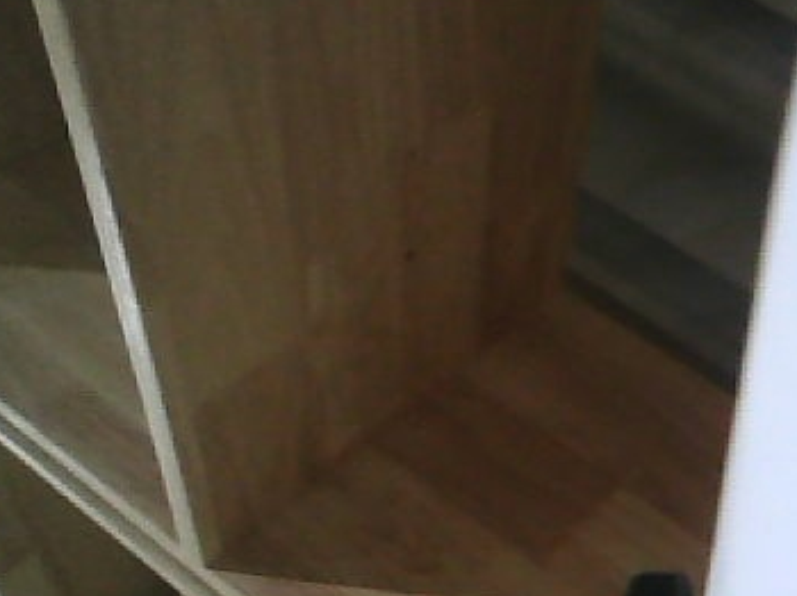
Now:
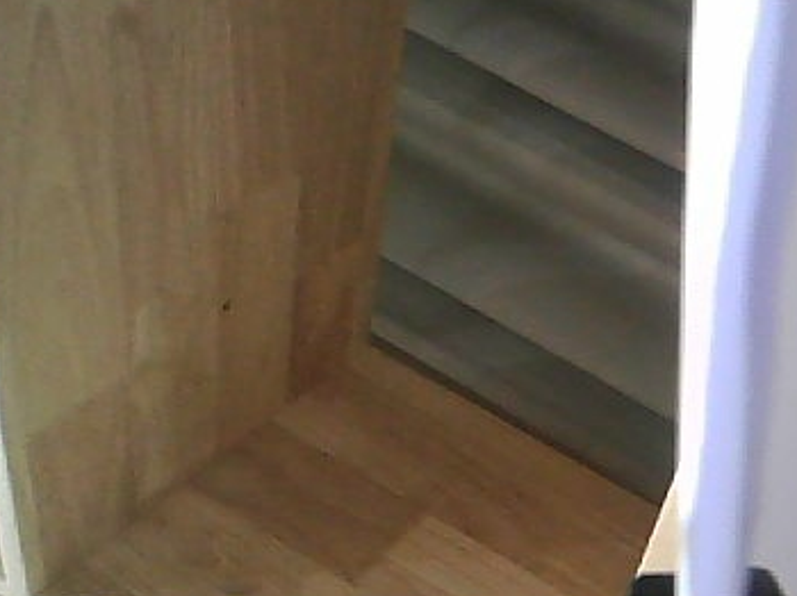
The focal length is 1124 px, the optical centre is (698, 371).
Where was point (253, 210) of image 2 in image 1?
[438, 148]
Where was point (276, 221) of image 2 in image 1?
[464, 159]
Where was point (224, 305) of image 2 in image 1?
[406, 254]
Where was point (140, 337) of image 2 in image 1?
[314, 294]
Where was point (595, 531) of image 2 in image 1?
out of view
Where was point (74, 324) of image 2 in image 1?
[238, 283]
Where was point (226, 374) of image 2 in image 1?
[410, 327]
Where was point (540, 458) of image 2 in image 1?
hidden
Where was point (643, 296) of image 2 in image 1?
out of view
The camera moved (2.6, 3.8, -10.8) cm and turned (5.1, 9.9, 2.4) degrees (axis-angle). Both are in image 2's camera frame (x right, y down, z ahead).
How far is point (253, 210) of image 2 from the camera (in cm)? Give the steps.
Match in image 1: (438, 148)
Lens distortion: small
With the camera's turn undone = (438, 148) rotated by (-5.1, -9.9, -2.4) degrees = (220, 257)
Shift in y = 257 - 210 = 47 px
Pixels from centre = 257 - 371 = -114 px
Depth = (focal length * move down - pixels from centre * move ahead) / shift = (1124 * 3.8 - (-114) * (-10.8)) / 47 = (4271.2 - 1231.2) / 47 = 3040 / 47 = 64.7 cm
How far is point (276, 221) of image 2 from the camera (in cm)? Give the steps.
Match in image 1: (464, 159)
Lens distortion: small
With the camera's turn undone = (464, 159) rotated by (-5.1, -9.9, -2.4) degrees = (249, 267)
Shift in y = 267 - 221 = 46 px
Pixels from centre = 267 - 371 = -104 px
Depth = (focal length * move down - pixels from centre * move ahead) / shift = (1124 * 3.8 - (-104) * (-10.8)) / 46 = (4271.2 - 1123.2) / 46 = 3148 / 46 = 68.4 cm
